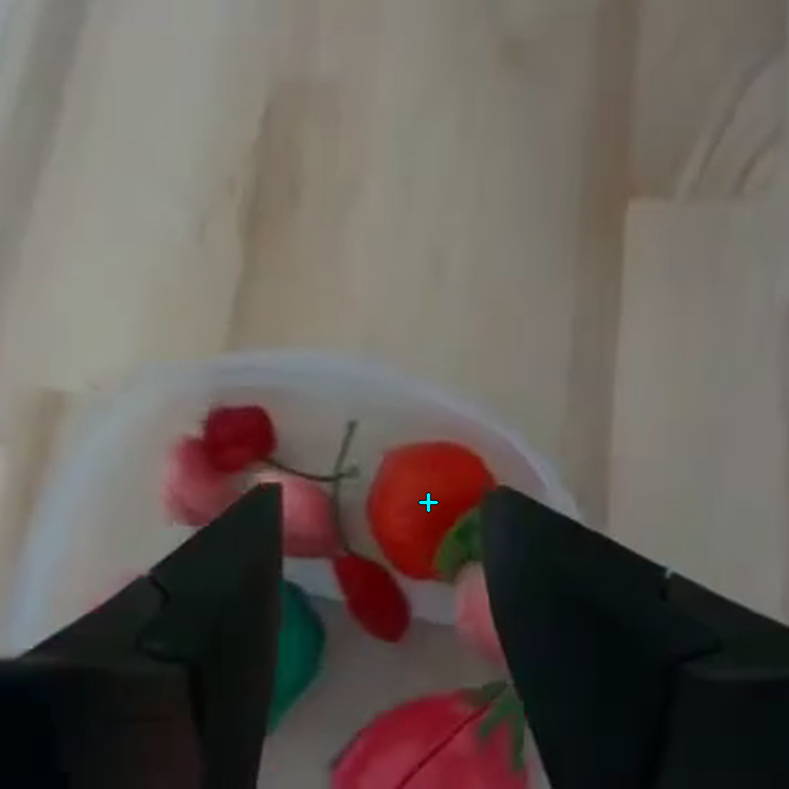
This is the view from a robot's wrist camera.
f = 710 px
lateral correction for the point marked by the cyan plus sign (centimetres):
2.0 to the right
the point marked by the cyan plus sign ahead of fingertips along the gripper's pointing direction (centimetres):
7.9
